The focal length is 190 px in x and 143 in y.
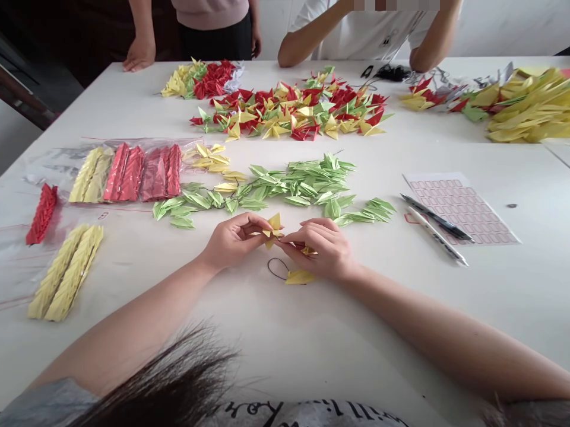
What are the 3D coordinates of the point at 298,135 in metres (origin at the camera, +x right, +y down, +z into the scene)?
(0.030, -0.253, 0.478)

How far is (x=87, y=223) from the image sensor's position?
0.265 m

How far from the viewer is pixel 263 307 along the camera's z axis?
0.265m

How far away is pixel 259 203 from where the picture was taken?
32.3cm

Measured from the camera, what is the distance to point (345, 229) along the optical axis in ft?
1.227

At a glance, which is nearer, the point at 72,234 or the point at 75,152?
the point at 72,234

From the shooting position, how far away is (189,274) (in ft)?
0.739

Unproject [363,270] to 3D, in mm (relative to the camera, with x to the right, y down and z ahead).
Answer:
(98, 99, 274)

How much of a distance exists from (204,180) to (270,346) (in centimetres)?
35.6

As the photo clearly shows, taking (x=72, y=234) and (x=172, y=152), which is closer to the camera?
(x=72, y=234)

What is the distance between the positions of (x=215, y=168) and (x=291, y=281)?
1.038 feet

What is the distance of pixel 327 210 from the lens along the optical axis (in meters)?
0.360

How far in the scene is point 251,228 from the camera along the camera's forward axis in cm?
28.6

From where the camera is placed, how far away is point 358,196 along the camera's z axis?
400 mm

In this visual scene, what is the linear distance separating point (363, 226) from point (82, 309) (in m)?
0.486

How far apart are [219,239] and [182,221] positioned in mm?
107

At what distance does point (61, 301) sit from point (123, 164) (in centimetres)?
32.2

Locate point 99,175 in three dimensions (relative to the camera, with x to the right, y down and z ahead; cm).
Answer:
(-36.6, -10.2, 30.3)

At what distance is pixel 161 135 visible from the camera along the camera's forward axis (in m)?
0.412

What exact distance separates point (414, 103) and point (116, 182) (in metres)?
0.799

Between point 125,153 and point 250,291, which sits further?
point 125,153
